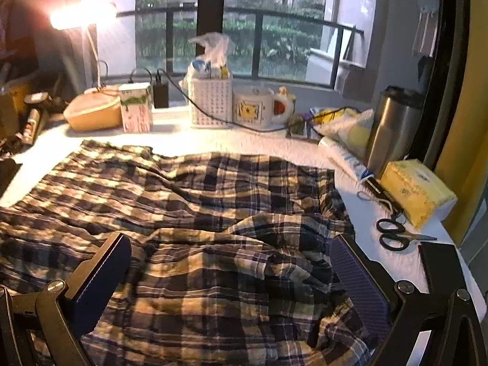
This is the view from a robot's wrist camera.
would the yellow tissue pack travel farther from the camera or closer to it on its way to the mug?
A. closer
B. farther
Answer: B. farther
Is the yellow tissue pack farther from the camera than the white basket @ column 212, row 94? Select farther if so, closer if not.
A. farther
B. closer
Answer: B. closer
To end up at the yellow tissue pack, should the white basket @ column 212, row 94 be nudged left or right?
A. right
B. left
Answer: A. right
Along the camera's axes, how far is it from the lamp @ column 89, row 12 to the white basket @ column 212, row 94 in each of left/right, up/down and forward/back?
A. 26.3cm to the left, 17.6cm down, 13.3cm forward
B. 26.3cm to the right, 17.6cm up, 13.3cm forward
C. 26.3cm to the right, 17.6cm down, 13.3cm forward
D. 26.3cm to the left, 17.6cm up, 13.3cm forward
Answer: C. 26.3cm to the right, 17.6cm down, 13.3cm forward
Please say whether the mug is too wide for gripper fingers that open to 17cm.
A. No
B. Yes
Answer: A. No
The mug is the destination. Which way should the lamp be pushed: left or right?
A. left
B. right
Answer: B. right
